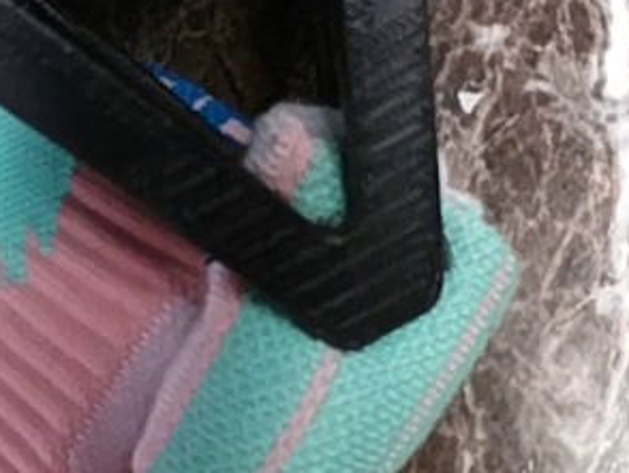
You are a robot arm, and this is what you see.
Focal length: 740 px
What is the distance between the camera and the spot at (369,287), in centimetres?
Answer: approximately 8.5 centimetres
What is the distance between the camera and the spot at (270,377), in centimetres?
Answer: approximately 8.6 centimetres
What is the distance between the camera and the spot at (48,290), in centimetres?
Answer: approximately 10.1 centimetres
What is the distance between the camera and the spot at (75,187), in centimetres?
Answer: approximately 10.1 centimetres
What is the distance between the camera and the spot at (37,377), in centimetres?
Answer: approximately 9.9 centimetres
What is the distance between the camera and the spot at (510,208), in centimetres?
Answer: approximately 11.2 centimetres
